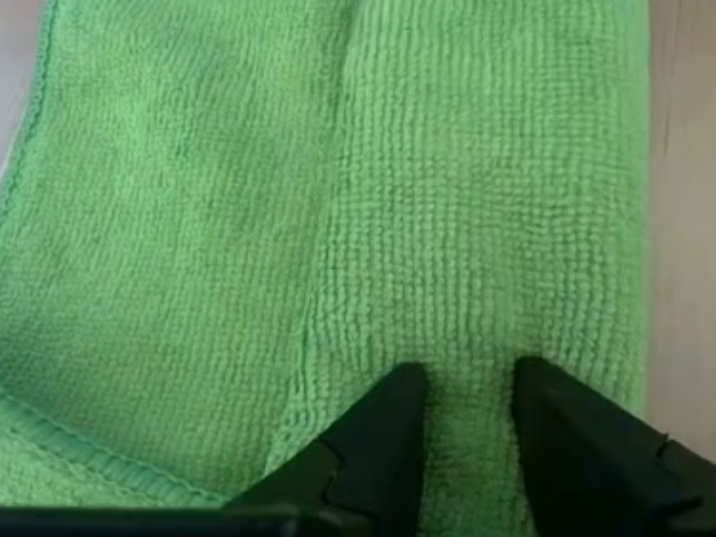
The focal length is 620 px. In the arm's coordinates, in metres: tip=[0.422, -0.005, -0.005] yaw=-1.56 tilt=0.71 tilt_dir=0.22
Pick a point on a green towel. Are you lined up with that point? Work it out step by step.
Green towel: pixel (302, 226)
Where the gripper would land, going straight down: (465, 398)
Gap right in the image ≈ -0.034 m
Gap up in the image ≈ 0.037 m
Image right, in the arm's axes = (cos(yaw), sin(yaw)) = (cos(-1.56), sin(-1.56)) = (0.011, -1.000)
Image up, in the arm's axes = (-sin(yaw), cos(yaw)) = (1.000, 0.011)
Move = gap right * image right + gap up * image up = -0.034 * (0.011, -1.000) + 0.037 * (1.000, 0.011) = (0.037, 0.034) m
Target = tip + move = (0.422, -0.005) + (0.037, 0.034) = (0.459, 0.029) m
Distance to move = sqrt(0.037^2 + 0.034^2) = 0.050 m
Lined up (within 0.02 m)? 0.050 >= 0.02, so no
